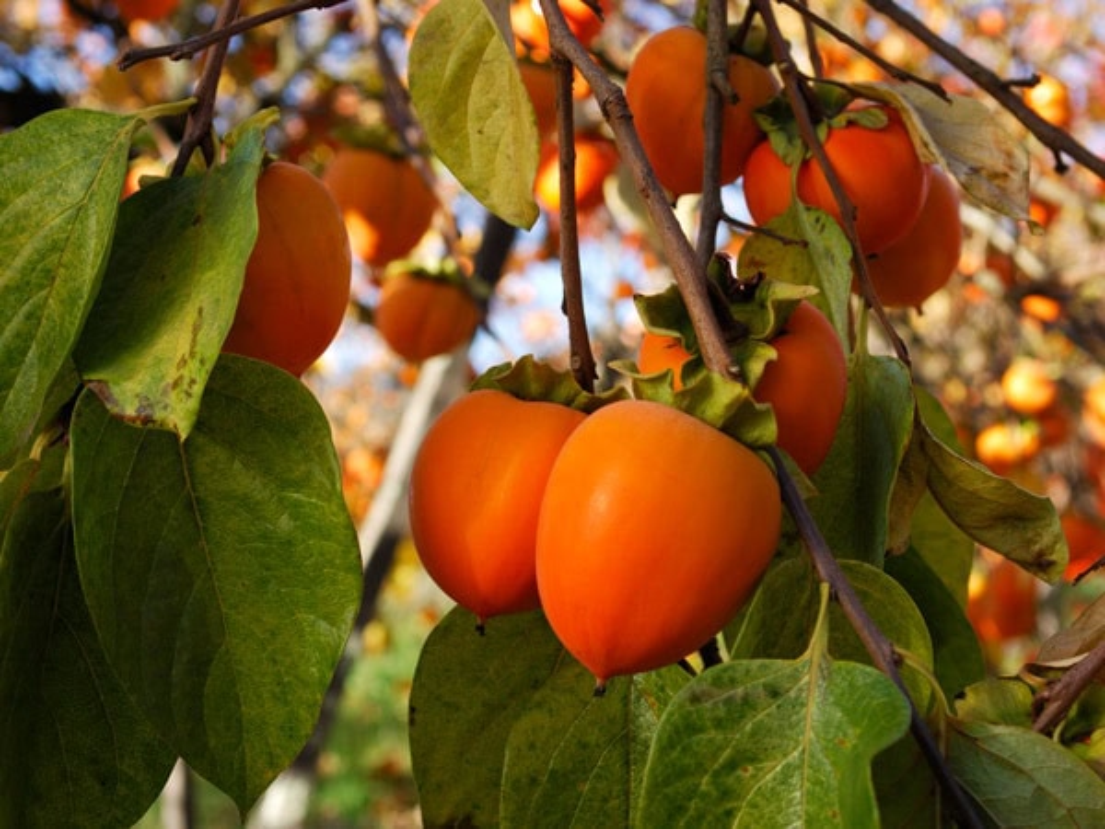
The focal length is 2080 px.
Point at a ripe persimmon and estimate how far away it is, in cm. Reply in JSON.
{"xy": [651, 537], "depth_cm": 53.0}
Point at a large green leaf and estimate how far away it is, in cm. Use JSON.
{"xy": [220, 570], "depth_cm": 57.9}
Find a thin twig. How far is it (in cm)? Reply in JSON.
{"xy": [571, 233], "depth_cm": 62.1}
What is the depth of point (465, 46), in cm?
62.5
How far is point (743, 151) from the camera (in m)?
0.791
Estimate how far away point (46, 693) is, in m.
0.615
